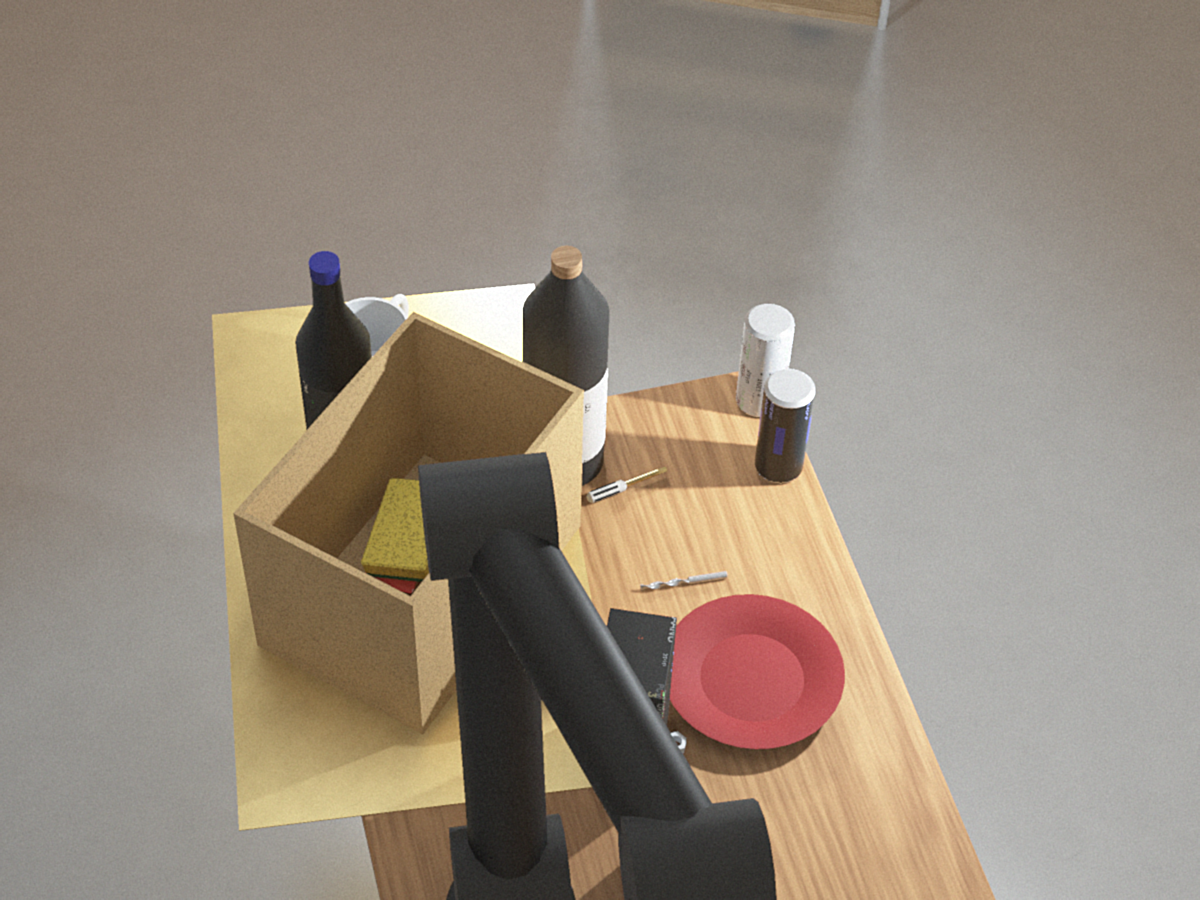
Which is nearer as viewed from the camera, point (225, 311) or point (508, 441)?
point (508, 441)

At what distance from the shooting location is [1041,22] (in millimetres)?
3820

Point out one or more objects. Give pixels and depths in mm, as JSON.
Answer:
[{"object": "plate", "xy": [755, 671], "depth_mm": 2137}]

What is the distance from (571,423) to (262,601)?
34.7 cm

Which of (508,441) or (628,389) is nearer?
(508,441)

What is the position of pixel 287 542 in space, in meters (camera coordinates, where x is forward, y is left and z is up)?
(1.958, 0.287, -0.085)

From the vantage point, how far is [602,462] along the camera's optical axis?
2295 millimetres

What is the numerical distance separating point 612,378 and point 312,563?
135.0 cm

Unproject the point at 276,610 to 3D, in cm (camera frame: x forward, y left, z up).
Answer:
(206.7, 31.4, -15.6)

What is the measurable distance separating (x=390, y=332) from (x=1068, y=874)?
1143mm

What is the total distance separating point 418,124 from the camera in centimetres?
361.3

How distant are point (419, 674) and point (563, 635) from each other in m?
0.464

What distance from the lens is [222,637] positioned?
2.947 meters

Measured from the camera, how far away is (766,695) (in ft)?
6.955

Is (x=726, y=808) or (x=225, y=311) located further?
(x=225, y=311)

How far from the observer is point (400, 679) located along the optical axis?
202.8 centimetres

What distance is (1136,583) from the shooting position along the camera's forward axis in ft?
9.977

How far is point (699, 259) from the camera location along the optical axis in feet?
11.243
